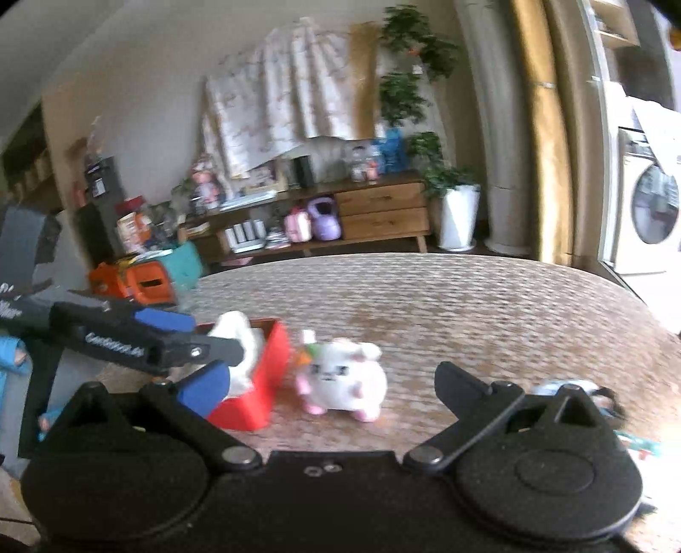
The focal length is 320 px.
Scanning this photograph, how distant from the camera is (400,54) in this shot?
1431 millimetres

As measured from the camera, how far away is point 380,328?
1.770 feet

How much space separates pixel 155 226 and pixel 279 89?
60.54 inches

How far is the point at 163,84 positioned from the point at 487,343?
8.759 ft

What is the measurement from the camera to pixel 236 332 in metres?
0.420

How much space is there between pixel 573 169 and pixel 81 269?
13.124 feet

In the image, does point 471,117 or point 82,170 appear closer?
point 471,117

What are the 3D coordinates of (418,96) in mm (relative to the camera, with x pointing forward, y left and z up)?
(1488, -465, 1078)

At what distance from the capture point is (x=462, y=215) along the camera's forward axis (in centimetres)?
169.2

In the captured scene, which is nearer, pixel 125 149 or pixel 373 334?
pixel 373 334

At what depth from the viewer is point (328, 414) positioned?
1.293 ft

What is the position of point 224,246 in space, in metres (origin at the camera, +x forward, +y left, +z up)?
(2.108, 0.769, 0.305)

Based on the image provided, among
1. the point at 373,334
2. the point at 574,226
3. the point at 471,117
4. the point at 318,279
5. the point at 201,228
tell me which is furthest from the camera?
the point at 201,228

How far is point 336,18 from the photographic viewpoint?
1420 mm

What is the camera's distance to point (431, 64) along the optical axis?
4.504 feet

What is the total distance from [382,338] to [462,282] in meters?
0.230

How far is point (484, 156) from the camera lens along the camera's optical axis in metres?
1.590

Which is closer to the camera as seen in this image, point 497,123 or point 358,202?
point 497,123

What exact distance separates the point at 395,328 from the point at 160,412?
0.485 m

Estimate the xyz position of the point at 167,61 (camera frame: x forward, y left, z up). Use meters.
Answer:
(1.709, 1.285, 1.762)

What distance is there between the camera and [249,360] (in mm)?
417

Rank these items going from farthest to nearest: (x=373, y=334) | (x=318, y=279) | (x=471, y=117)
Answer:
1. (x=471, y=117)
2. (x=318, y=279)
3. (x=373, y=334)

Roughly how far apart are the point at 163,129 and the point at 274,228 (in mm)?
1271
